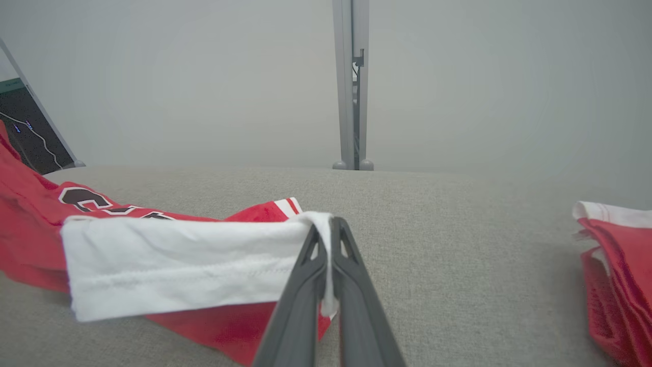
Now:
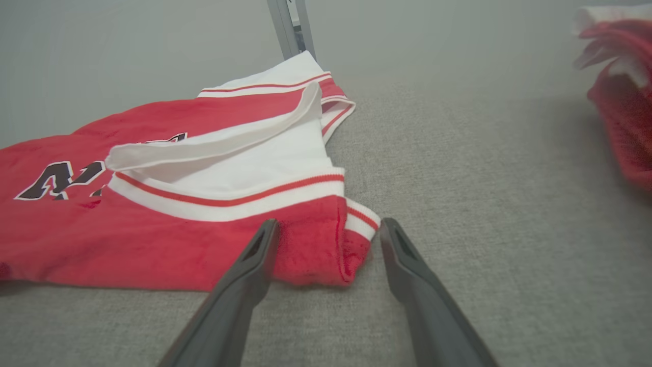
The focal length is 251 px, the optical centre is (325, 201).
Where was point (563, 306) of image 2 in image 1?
out of view
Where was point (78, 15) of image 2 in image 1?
[178, 60]
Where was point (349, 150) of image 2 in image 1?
[398, 256]
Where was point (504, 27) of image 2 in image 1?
[533, 140]
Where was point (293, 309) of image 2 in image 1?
out of view
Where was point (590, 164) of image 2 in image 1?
[570, 315]
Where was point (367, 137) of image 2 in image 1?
[412, 248]
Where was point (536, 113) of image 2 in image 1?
[540, 259]
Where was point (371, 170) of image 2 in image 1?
[414, 279]
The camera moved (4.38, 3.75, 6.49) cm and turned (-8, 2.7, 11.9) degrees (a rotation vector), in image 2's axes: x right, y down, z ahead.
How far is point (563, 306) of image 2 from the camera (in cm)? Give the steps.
Same point in image 1: out of view, so can't triangulate
Depth ≈ 7.9 cm
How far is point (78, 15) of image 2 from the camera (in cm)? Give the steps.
Same point in image 1: (178, 60)
Lens distortion: too large to triangulate
Depth ≈ 48.8 cm
